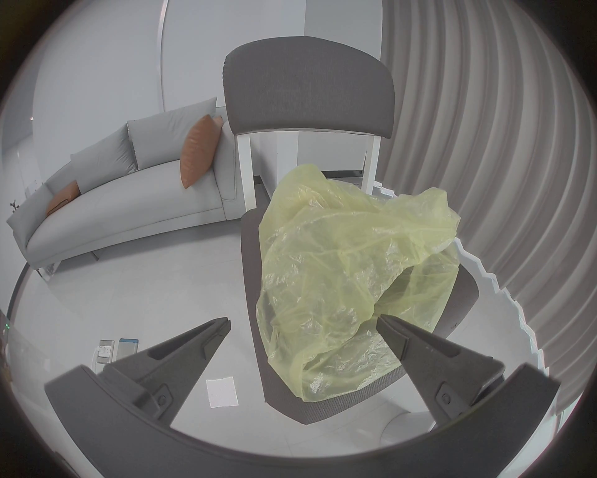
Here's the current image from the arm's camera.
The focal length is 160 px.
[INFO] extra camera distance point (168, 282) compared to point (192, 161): 3.7 inches
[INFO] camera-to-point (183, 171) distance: 24.0 inches
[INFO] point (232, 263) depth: 32.6 inches
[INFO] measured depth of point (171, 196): 25.8 inches
